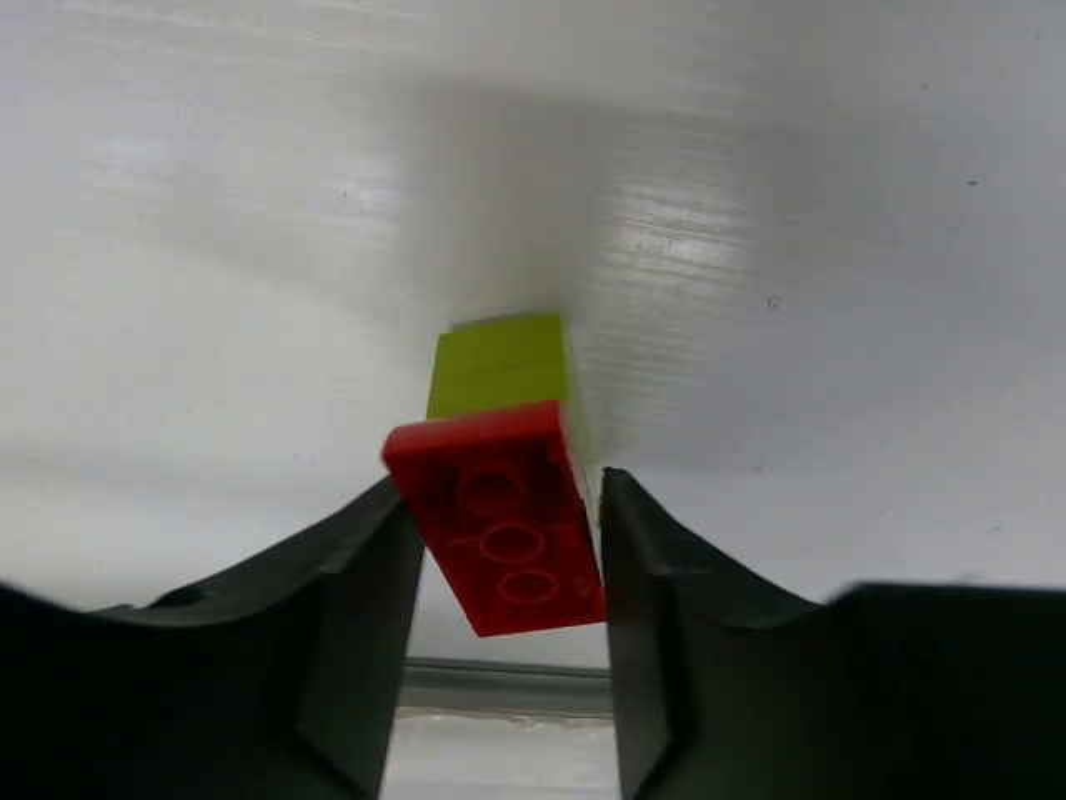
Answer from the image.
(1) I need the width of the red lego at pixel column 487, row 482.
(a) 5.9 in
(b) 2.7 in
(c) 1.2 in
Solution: c
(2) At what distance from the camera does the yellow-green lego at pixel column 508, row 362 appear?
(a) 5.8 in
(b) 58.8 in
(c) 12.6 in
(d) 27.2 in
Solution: a
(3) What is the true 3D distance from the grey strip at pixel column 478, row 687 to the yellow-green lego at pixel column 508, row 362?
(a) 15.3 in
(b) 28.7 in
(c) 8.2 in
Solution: c
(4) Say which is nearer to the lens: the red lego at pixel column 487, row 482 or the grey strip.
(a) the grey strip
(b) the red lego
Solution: b
